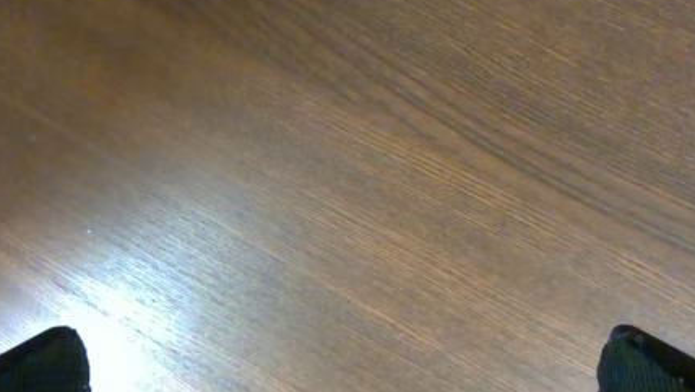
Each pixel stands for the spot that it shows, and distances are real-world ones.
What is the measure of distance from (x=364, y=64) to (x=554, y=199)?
12.0 cm

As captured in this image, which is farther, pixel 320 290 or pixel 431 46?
pixel 320 290

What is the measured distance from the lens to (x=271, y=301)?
321 millimetres

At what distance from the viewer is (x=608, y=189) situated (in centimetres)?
25.8

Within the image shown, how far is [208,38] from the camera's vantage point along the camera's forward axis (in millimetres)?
302

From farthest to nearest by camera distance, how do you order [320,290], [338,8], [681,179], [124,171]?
[124,171], [320,290], [338,8], [681,179]

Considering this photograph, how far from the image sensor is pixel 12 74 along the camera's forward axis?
34.5cm

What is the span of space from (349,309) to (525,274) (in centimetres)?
9.9

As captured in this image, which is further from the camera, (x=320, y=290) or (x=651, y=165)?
(x=320, y=290)

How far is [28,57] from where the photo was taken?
340 millimetres

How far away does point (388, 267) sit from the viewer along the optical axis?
0.296m

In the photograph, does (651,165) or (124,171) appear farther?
(124,171)

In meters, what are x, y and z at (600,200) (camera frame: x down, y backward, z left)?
(0.002, -0.260, -0.125)

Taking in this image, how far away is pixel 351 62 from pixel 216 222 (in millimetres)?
126

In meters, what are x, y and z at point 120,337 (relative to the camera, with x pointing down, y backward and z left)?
(0.094, -0.357, 0.151)

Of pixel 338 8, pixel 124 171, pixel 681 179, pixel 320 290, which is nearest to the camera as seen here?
pixel 681 179

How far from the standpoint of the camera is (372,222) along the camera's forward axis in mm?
294

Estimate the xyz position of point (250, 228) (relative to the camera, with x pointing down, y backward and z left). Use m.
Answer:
(0.019, -0.316, 0.057)

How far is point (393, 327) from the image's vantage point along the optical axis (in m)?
0.302

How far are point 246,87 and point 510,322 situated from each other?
7.70 inches

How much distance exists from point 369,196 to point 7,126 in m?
0.255

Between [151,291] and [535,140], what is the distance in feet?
0.824

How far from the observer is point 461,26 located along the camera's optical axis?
263mm
